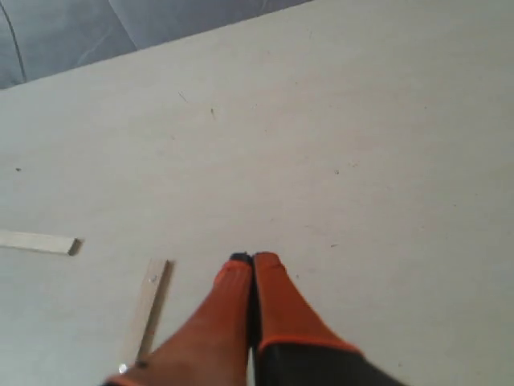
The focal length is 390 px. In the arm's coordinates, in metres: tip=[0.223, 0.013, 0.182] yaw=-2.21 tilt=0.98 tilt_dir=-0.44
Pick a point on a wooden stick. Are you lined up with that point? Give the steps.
Wooden stick: pixel (138, 338)
Spot straight below the gripper: (330, 377)
Error right in the image ≈ -0.160 m
Error up in the image ≈ 0.034 m
Image right, in the arm's axes = (cos(yaw), sin(yaw)) = (cos(-2.21), sin(-2.21)) = (-0.597, -0.803)
Image up, in the arm's axes = (-sin(yaw), cos(yaw)) = (0.803, -0.597)
Move = error right * image right + error up * image up = -0.160 * (-0.597, -0.803) + 0.034 * (0.803, -0.597) = (0.123, 0.108) m
Target = tip + move = (0.223, 0.013) + (0.123, 0.108) = (0.346, 0.121) m
Length of the move = sqrt(0.123^2 + 0.108^2) = 0.164 m
Lined up (within 0.02 m)? 0.164 >= 0.02, so no
